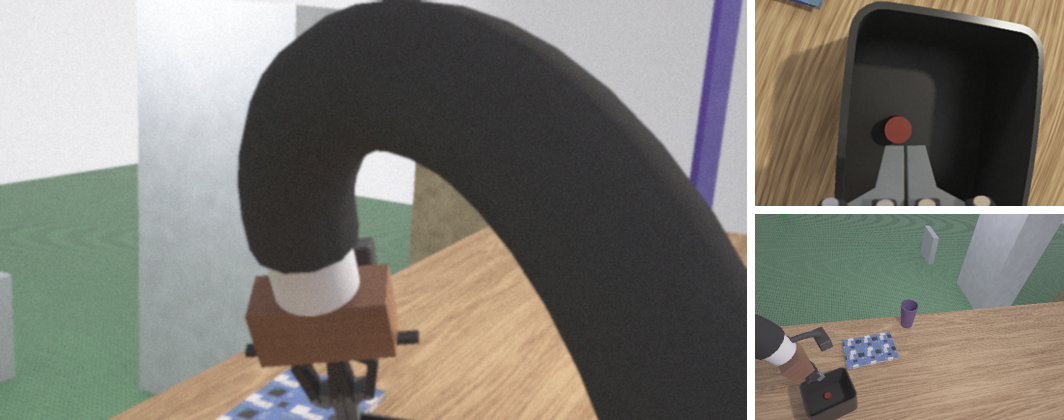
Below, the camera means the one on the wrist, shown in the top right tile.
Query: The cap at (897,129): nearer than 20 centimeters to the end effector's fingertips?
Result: Yes.
